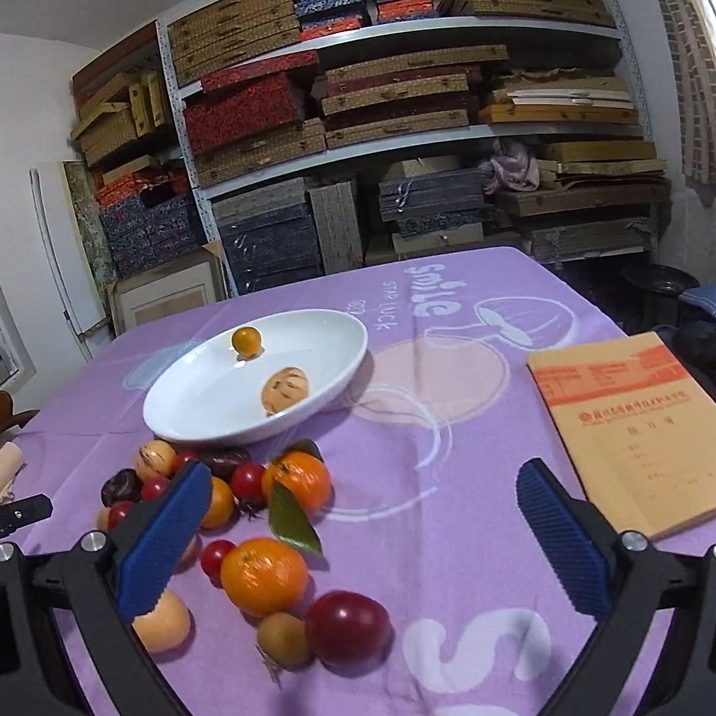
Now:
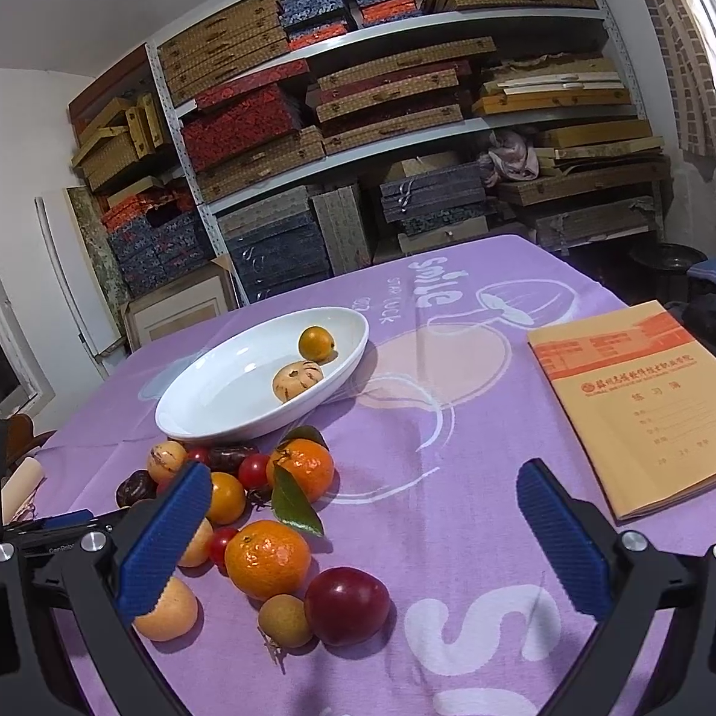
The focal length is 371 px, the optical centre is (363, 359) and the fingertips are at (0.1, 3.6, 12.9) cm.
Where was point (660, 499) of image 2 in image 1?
[650, 533]
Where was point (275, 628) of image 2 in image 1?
[273, 647]
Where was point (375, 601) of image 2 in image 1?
[375, 625]
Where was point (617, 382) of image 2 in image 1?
[614, 413]
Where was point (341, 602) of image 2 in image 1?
[342, 626]
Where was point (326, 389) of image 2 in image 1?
[322, 399]
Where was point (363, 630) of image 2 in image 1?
[362, 652]
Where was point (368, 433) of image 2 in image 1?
[364, 447]
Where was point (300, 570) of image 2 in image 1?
[298, 589]
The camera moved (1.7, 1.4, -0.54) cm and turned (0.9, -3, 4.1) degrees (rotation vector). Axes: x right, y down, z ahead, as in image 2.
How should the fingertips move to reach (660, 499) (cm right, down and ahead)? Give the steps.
In image 1: (650, 533)
Lens distortion: too large to triangulate
Depth by eye ≈ 14.0 cm
Right of the camera ≈ 15.9 cm
Down from the camera ≈ 7.5 cm
Offset = (right, down, depth) − fingertips = (15.9, 7.5, 14.0) − (0.1, 3.6, 12.9) = (15.8, 3.9, 1.1) cm
Between the fingers? no
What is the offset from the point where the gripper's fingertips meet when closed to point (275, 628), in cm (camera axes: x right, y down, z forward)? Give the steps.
In image 1: (273, 647)
Lens distortion: too large to triangulate
Depth by eye ≈ 14.2 cm
Right of the camera ≈ -4.3 cm
Down from the camera ≈ 13.1 cm
Offset = (right, down, depth) − fingertips = (-4.3, 13.1, 14.2) − (0.1, 3.6, 12.9) = (-4.4, 9.5, 1.3) cm
Between the fingers? no
